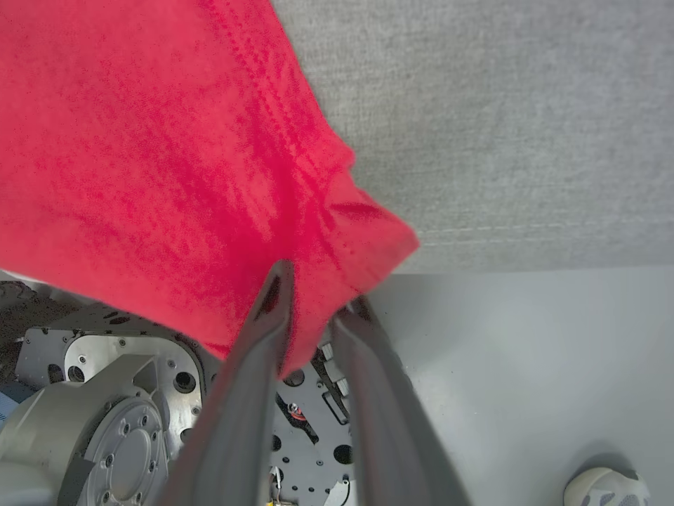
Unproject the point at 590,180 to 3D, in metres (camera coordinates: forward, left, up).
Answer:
(0.114, -0.080, 0.023)

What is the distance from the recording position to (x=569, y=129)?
11.0cm

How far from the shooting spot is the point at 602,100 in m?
0.108

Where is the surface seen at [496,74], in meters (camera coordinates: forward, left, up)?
(0.106, -0.048, 0.054)

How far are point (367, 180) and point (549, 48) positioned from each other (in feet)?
0.213

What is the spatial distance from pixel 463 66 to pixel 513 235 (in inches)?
2.23

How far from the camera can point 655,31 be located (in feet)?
0.332

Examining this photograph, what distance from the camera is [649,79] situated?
0.105 meters

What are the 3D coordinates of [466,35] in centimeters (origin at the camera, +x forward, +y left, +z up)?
(10.4, -3.8, 6.5)

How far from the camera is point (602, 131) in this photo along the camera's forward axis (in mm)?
110

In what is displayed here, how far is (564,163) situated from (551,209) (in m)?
0.015

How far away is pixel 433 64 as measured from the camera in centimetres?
10.6

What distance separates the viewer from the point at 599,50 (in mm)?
104

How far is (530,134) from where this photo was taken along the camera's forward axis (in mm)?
111

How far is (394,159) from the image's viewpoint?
114 mm

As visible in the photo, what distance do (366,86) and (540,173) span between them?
62mm
